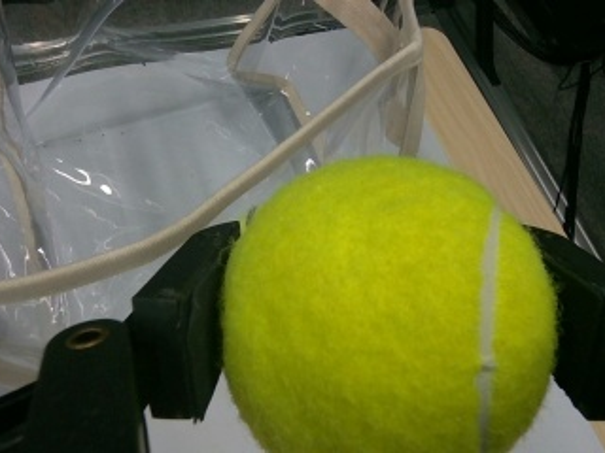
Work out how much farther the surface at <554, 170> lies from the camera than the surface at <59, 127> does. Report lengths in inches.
32.4 inches
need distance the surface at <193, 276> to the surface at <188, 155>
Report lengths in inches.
12.4 inches
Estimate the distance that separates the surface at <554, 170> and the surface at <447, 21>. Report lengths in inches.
24.9 inches
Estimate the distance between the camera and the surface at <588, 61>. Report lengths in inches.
52.8 inches
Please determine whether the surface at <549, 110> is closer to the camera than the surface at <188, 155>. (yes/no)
no
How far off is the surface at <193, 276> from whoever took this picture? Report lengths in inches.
3.0 inches
